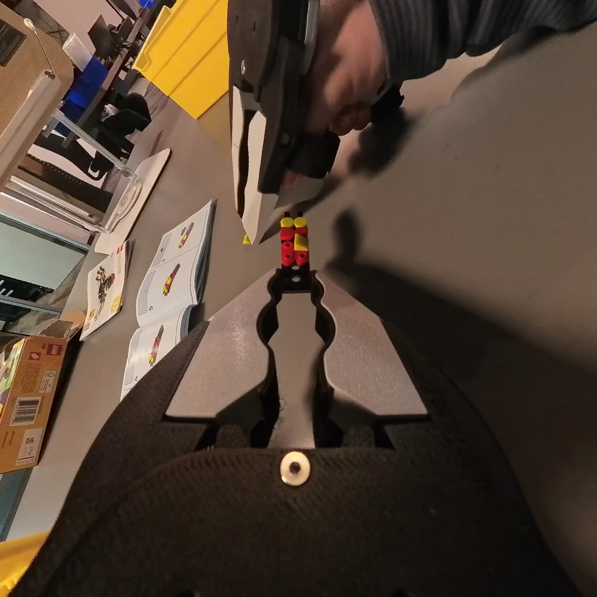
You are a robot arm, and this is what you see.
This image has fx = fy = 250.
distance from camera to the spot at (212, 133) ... 38.5 cm
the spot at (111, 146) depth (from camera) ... 257.6 cm
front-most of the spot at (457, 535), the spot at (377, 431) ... The spot at (457, 535)
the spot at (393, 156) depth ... 17.3 cm
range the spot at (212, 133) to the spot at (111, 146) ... 311.7 cm
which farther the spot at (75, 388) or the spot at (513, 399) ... The spot at (75, 388)
